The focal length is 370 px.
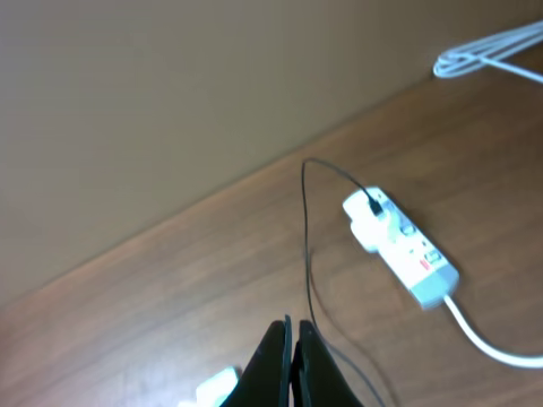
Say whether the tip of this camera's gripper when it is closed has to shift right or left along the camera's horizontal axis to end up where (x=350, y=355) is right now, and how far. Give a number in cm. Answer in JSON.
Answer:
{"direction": "right", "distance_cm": 10.1}

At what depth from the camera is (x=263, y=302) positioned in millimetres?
589

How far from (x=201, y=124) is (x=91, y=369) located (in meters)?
0.481

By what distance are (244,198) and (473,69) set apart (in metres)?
0.489

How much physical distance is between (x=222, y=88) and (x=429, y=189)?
37.2 centimetres

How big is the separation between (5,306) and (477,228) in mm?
1009

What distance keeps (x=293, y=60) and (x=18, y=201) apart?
546 mm

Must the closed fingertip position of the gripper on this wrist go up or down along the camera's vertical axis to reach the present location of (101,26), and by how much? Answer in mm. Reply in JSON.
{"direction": "up", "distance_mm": 271}

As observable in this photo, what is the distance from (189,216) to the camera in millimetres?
771

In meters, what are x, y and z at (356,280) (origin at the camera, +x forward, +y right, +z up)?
(0.538, 0.127, -0.115)

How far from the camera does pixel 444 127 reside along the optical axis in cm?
61.1

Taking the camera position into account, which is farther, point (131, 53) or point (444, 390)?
point (131, 53)

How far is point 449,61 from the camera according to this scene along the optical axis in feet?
2.134

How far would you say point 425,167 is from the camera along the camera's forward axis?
0.586 metres

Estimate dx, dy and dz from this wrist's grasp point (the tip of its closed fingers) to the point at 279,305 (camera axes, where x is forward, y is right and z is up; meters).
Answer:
(0.479, 0.009, -0.125)

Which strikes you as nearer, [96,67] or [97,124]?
[96,67]

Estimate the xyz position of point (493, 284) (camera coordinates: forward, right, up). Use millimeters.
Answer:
(453, 286, -104)

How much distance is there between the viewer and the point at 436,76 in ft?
2.219

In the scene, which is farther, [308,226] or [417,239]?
[308,226]

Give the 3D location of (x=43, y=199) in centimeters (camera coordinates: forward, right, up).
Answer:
(68.8, -41.3, 0.7)

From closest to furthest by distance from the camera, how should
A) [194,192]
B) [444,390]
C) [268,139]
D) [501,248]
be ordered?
[444,390]
[501,248]
[268,139]
[194,192]

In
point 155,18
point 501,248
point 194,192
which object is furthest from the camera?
point 194,192

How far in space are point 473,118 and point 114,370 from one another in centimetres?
75.0

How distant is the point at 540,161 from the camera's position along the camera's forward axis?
0.506 meters

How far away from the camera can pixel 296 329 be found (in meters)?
0.538

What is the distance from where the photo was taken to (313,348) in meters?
0.076

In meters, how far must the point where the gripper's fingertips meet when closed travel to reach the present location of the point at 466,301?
0.449
